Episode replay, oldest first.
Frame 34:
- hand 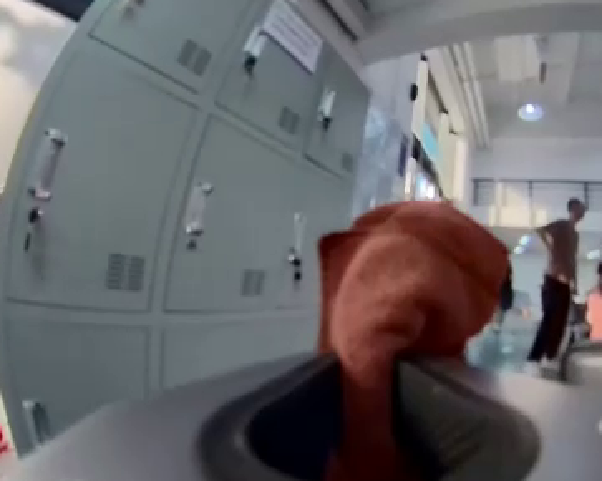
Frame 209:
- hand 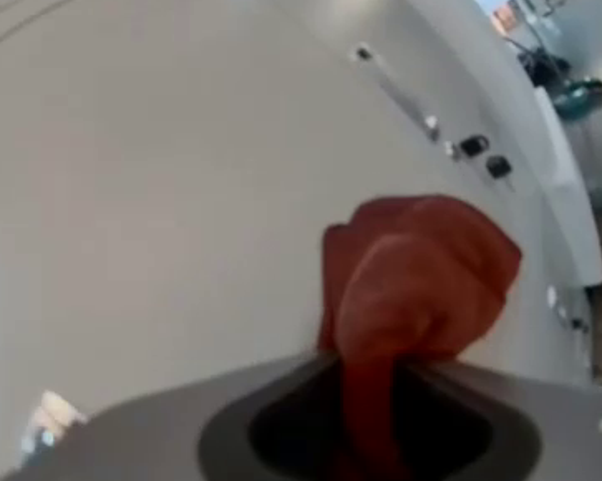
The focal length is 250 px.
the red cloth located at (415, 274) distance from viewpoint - 9.7 cm.
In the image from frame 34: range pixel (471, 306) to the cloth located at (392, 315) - 4.2 cm.
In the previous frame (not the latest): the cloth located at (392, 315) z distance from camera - 9.3 cm.
